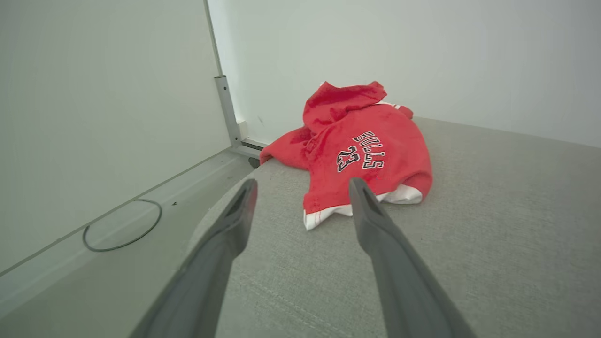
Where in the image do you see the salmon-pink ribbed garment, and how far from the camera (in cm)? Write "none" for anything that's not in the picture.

none

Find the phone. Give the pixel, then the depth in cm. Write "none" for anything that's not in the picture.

none

